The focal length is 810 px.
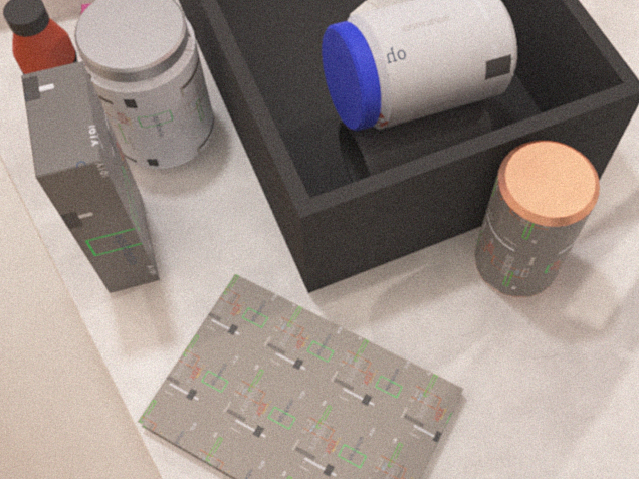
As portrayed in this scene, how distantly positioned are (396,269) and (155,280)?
0.189 metres

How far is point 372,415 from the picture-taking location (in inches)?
22.44

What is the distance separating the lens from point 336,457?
1.828 feet

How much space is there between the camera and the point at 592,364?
59.7 cm

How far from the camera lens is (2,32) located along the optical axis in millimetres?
763

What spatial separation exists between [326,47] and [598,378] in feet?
1.029

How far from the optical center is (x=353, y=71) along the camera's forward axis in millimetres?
557

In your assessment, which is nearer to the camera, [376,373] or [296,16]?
[376,373]

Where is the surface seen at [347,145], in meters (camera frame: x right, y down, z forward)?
(0.023, -0.077, 0.663)

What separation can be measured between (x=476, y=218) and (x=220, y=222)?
0.205m

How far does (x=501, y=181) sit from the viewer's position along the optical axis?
53.3 cm

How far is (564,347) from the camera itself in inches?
23.75

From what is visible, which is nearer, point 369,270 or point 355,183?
point 355,183

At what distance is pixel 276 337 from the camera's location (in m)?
0.599

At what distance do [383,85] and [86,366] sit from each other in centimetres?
84.8

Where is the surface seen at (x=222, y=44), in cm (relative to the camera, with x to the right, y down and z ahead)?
(-7.1, -14.2, 59.3)

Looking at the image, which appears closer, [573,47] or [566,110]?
[566,110]
